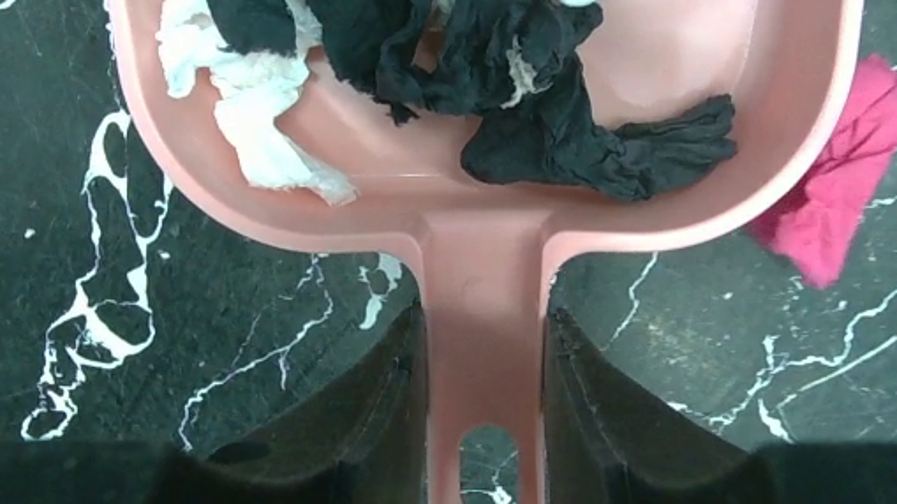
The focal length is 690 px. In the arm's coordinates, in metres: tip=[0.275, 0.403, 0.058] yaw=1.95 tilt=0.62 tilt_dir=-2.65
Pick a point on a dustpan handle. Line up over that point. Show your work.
Dustpan handle: pixel (483, 281)
Spot straight below the gripper: (487, 327)
Gap right in the image ≈ 0.000 m
Gap up in the image ≈ 0.013 m
Image right, in the arm's axes = (cos(yaw), sin(yaw)) = (cos(1.95), sin(1.95)) = (-0.370, 0.929)
Image up, in the arm's axes = (-sin(yaw), cos(yaw)) = (-0.929, -0.370)
Move = gap right * image right + gap up * image up = 0.000 * (-0.370, 0.929) + 0.013 * (-0.929, -0.370) = (-0.012, -0.005) m
Goal = tip + move = (0.275, 0.403) + (-0.012, -0.005) = (0.263, 0.398) m
Distance to move = sqrt((-0.012)^2 + (-0.005)^2) = 0.013 m
Already lined up (within 0.02 m)? 0.013 < 0.02, so yes
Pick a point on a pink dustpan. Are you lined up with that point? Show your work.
Pink dustpan: pixel (742, 7)
Spot straight below the gripper: (487, 327)
Gap right in the image ≈ 0.053 m
Gap up in the image ≈ 0.067 m
Image right, in the arm's axes = (cos(yaw), sin(yaw)) = (cos(1.95), sin(1.95)) = (-0.370, 0.929)
Image up, in the arm's axes = (-sin(yaw), cos(yaw)) = (-0.929, -0.370)
Move = gap right * image right + gap up * image up = 0.053 * (-0.370, 0.929) + 0.067 * (-0.929, -0.370) = (-0.082, 0.024) m
Goal = tip + move = (0.275, 0.403) + (-0.082, 0.024) = (0.193, 0.427) m
Distance to move = sqrt((-0.082)^2 + 0.024^2) = 0.085 m
Lined up (within 0.02 m)? 0.085 >= 0.02, so no
